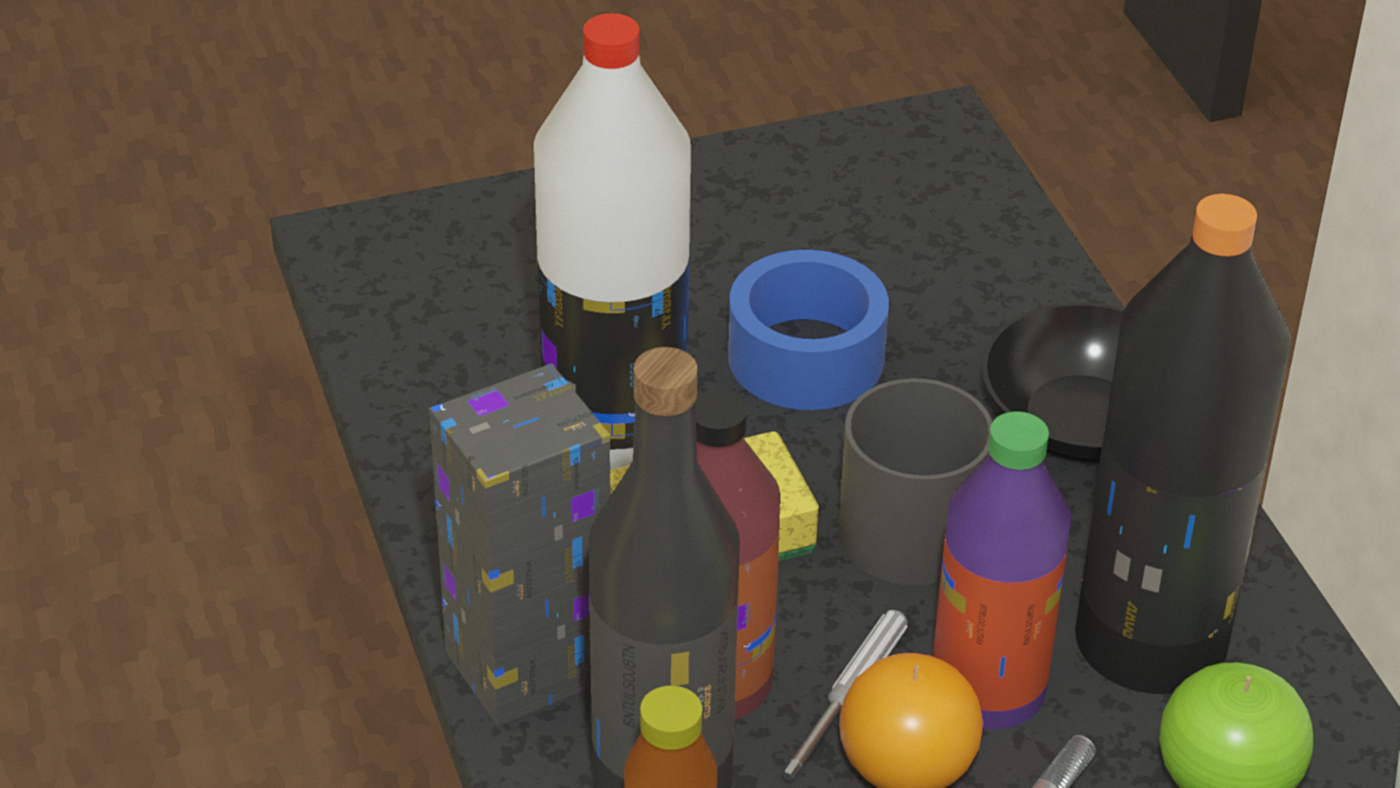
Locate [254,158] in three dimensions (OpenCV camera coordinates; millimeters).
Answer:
(-543, -287, 3406)

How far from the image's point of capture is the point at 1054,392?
176.3 centimetres

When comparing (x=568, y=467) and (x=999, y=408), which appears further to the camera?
(x=999, y=408)

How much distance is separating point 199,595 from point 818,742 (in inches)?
56.64

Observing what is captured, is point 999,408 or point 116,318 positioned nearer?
point 999,408

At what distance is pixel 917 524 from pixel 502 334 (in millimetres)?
339

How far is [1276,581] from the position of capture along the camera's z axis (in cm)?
164.7

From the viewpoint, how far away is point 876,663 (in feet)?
4.959

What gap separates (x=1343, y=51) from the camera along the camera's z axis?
360.7 cm

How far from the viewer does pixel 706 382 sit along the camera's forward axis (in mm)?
1771

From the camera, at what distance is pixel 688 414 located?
1.333 m

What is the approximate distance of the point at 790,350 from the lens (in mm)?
1723

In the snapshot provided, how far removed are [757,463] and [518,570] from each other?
13.9cm

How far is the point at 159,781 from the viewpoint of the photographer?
8.769ft

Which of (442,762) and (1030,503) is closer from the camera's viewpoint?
(1030,503)

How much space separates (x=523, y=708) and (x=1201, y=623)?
0.379 metres

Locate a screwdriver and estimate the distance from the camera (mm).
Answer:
[859,663], 1574 mm

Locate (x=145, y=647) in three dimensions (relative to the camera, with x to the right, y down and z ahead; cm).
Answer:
(-55.6, 25.4, 280.2)
